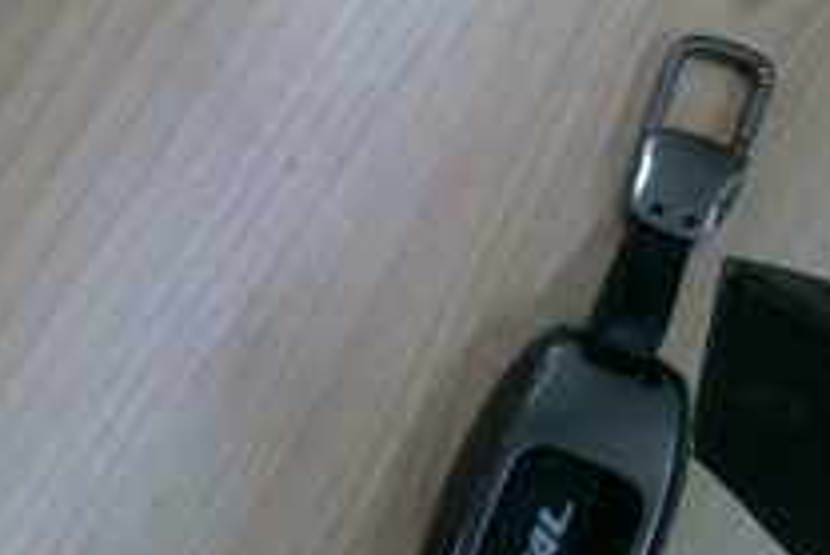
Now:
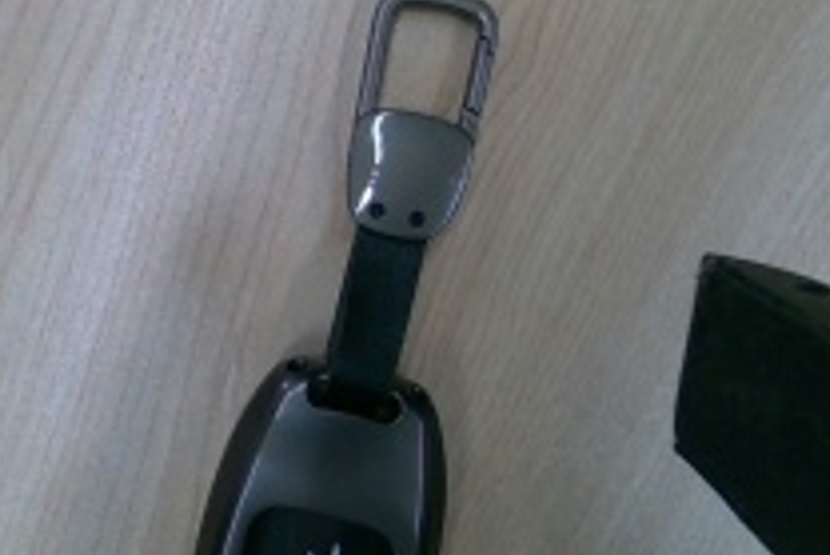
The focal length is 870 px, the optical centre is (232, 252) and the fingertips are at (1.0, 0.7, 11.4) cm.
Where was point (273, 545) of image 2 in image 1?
[528, 483]
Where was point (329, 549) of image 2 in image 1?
[563, 506]
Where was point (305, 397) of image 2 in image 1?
[577, 353]
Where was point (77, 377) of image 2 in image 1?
[351, 322]
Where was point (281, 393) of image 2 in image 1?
[554, 349]
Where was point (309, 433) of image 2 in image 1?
[578, 384]
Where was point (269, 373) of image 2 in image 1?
[536, 336]
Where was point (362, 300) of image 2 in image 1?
[636, 282]
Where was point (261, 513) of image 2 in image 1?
[527, 450]
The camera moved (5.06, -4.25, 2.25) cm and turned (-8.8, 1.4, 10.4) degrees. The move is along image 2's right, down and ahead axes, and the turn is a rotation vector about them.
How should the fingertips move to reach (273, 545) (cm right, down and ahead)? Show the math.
In image 1: (528, 483)
Lens distortion: small
With the camera's turn undone = (528, 483) rotated by (8.8, -1.4, -10.4) degrees = (522, 291)
Disparity in y = 291 - 545 = -254 px
Pixels from centre = 291 - 252 = 39 px
Depth = (focal length * move down - pixels from centre * move ahead) / disparity = (870 * (-4.25) - 39 * 2.25) / (-254) = (-3697.5 - 87.75) / (-254) = -3785.25 / (-254) = 14.9 cm
Right of the camera = (x - centre x) * depth / focal length = (273 - 232) * 14.9 / 870 = 0.7 cm
Down from the camera = (y - centre y) * depth / focal length = (545 - 252) * 14.9 / 870 = 5.0 cm
From the fingertips = (right, down, depth) - fingertips = (0.7, 5.0, 14.9) - (1.0, 0.7, 11.4) = (-0.3, 4.3, 3.5) cm
Would the fingertips close on that exact spot? no
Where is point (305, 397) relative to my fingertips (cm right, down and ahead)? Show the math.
In image 1: (577, 353)
Lens distortion: small
With the camera's turn undone = (577, 353) rotated by (8.8, -1.4, -10.4) degrees = (553, 158)
Disparity in x = 553 - 305 = 248 px
Pixels from centre = 553 - 232 = 321 px
Depth = (focal length * move right - pixels from centre * move ahead) / disparity = (870 * 5.06 - 321 * 2.25) / 248 = (4402.2 - 722.25) / 248 = 3679.95 / 248 = 14.8 cm
Right of the camera = (x - centre x) * depth / focal length = (305 - 232) * 14.8 / 870 = 1.2 cm
Down from the camera = (y - centre y) * depth / focal length = (397 - 252) * 14.8 / 870 = 2.5 cm
From the fingertips = (right, down, depth) - fingertips = (1.2, 2.5, 14.8) - (1.0, 0.7, 11.4) = (0.2, 1.8, 3.4) cm
Would the fingertips close on that exact spot? no
